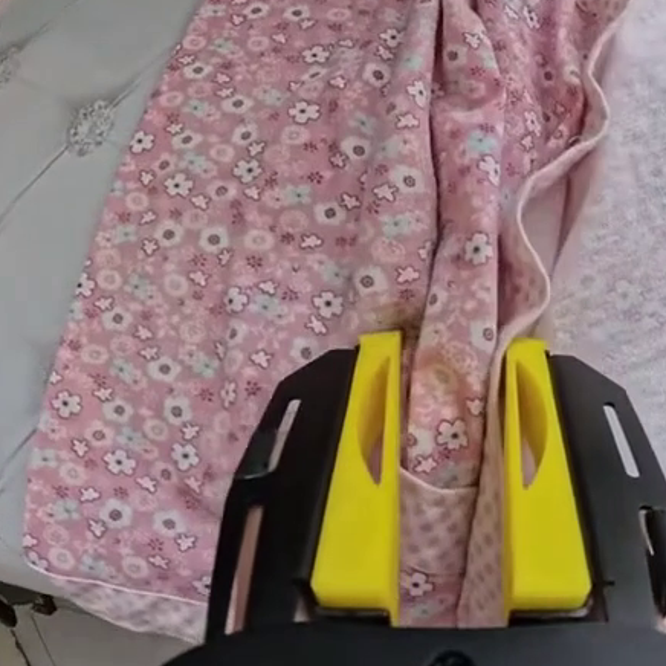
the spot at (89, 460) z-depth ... 21.3 cm
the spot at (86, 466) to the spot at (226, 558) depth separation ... 14.1 cm
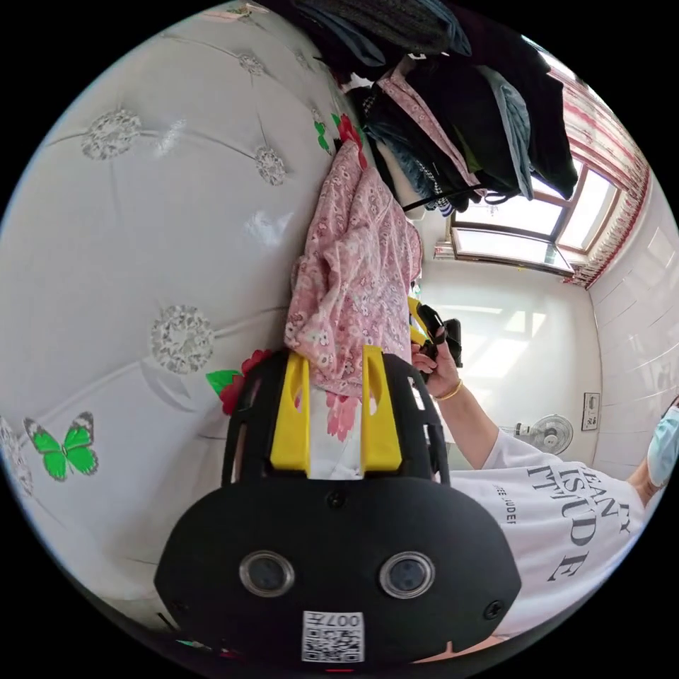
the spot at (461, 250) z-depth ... 186.0 cm
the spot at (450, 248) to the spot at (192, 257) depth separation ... 193.4 cm
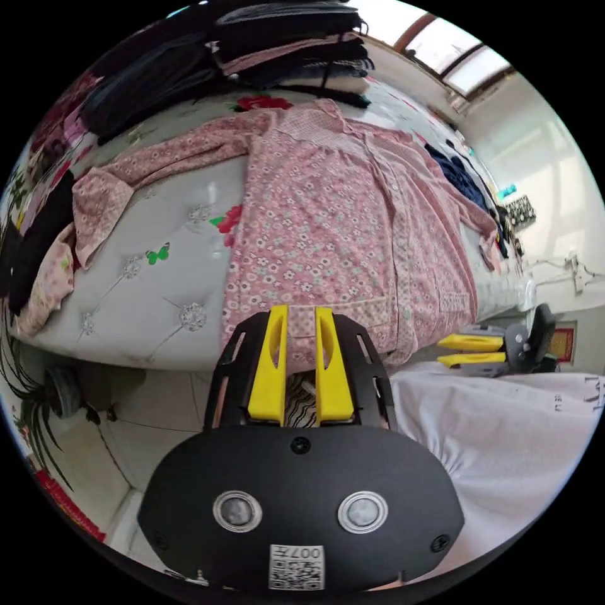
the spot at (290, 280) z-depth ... 23.7 cm
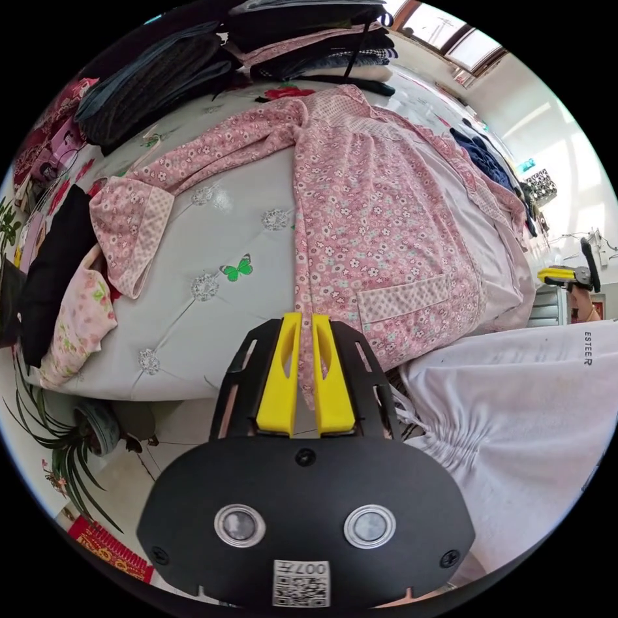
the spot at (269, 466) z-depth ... 4.2 cm
